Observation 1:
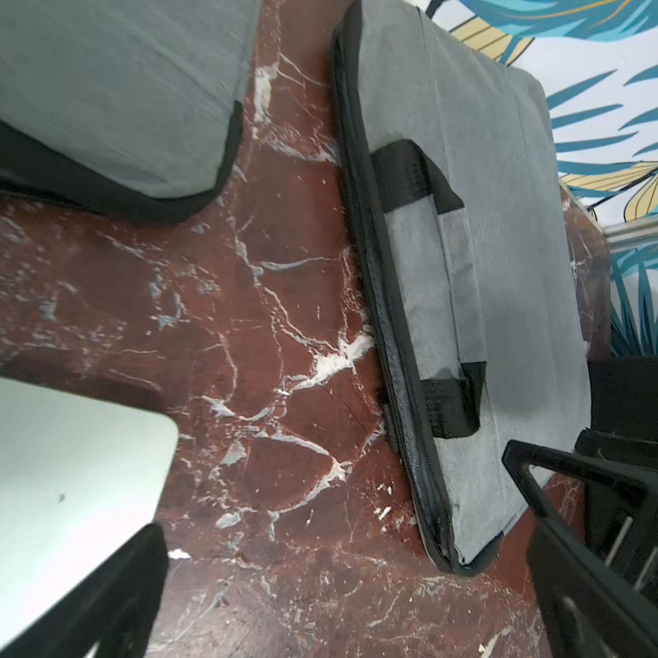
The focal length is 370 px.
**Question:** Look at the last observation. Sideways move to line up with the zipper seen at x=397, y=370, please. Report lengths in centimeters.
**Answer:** 3.3 to the right

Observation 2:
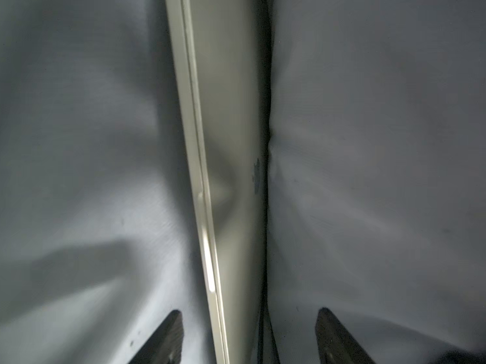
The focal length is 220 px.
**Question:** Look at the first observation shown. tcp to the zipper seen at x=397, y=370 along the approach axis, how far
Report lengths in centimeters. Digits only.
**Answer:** 14.5

